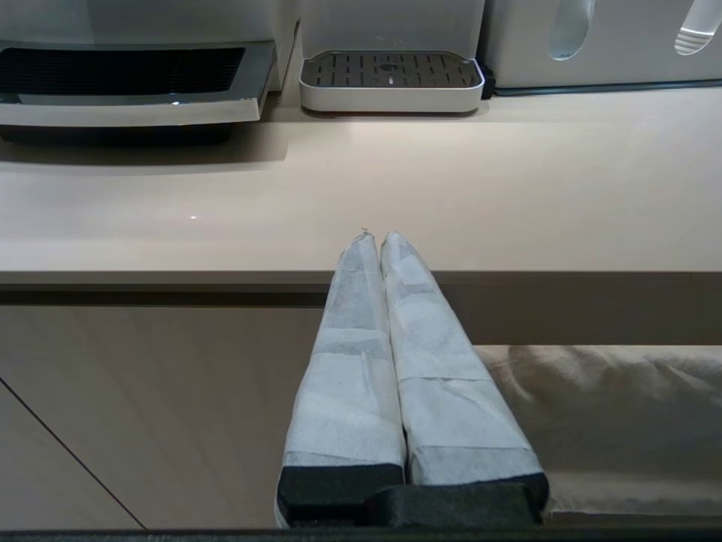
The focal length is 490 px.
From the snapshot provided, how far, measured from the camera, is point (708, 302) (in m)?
0.39

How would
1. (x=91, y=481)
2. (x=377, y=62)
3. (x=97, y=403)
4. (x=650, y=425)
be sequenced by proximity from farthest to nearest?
(x=650, y=425) > (x=91, y=481) > (x=377, y=62) > (x=97, y=403)

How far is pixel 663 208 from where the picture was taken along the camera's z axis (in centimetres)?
41.1

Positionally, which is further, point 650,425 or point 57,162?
point 650,425

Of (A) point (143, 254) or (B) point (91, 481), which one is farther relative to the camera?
(B) point (91, 481)

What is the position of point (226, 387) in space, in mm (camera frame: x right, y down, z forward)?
(-126, 109, 452)

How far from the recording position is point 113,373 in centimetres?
43.5

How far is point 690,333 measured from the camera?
16.57 inches

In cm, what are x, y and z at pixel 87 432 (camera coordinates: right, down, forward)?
(-30.3, 17.8, 52.3)

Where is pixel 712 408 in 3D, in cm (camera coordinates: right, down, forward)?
(49.1, 19.2, 70.2)

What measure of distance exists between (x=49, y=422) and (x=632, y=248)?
583 mm

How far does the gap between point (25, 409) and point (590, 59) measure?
2.299ft

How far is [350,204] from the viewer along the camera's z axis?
406mm

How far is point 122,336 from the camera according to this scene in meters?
0.40

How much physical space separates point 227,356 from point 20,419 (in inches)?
10.90

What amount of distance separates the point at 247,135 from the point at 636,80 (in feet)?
1.42

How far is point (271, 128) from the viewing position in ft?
1.60

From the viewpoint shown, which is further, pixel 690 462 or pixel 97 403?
pixel 690 462

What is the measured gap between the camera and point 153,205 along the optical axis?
1.314 ft

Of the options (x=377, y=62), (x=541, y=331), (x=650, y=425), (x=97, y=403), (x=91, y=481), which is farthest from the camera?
(x=650, y=425)

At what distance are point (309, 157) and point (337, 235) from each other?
11.2 centimetres

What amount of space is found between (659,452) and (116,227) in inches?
30.92

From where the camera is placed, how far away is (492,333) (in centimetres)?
42.1
